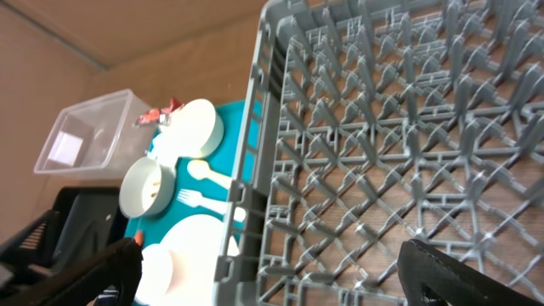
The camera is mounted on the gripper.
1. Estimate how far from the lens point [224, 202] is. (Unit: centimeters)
47.2 cm, roughly.
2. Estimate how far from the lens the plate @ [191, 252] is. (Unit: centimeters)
46.1 cm, roughly.
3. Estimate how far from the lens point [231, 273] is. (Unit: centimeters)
33.2 cm, roughly.
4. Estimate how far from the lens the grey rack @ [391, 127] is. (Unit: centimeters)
37.8 cm, roughly.
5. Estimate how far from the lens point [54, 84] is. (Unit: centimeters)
88.8 cm, roughly.
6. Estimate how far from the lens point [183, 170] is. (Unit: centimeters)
55.8 cm, roughly.
